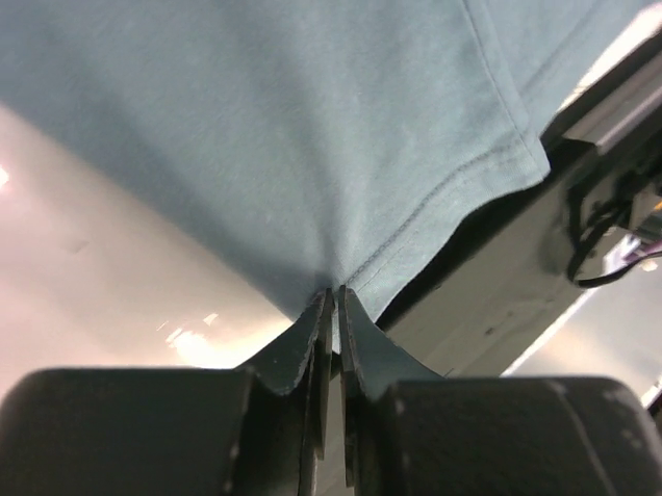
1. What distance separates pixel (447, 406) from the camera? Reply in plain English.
3.3cm, roughly.
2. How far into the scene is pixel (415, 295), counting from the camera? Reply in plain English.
Roughly 18.6cm.
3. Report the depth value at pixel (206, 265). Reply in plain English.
Looks like 12.4cm.
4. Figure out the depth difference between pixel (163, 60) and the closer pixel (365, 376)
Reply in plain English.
The gap is 2.0cm.
